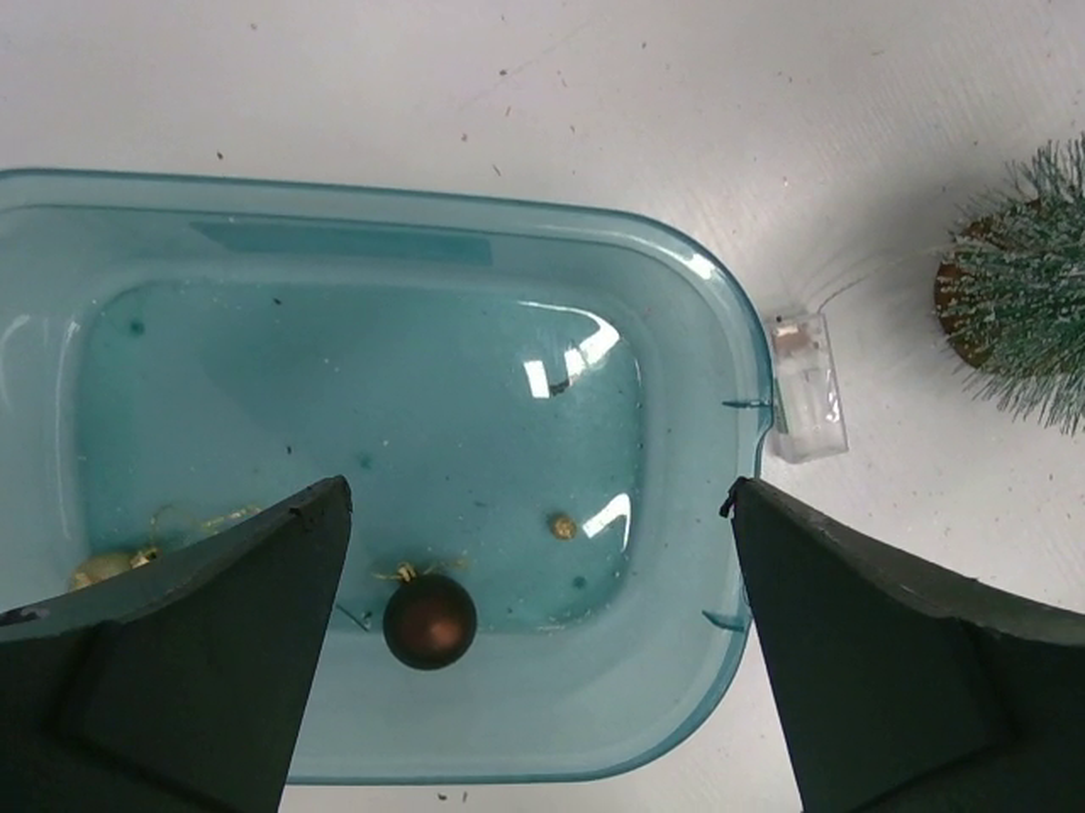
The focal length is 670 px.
1. Ignore everything else; how wide is the glossy brown bauble at pixel (431, 619)? Roughly is fine. Say it as you would aloud.
five centimetres
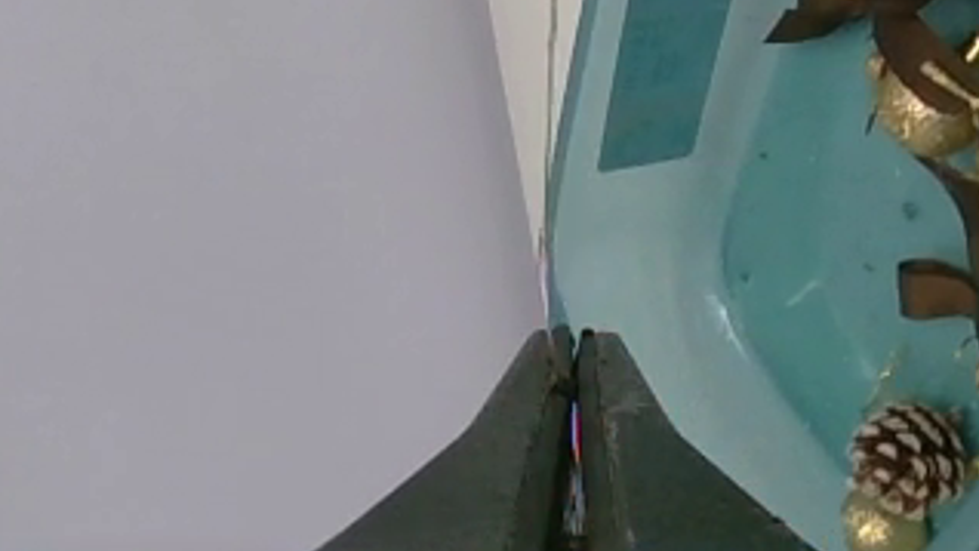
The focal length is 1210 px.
2. Ignore everything else; how wide is the pinecone? Roughly is fine. Say it as you would aloud.
four centimetres
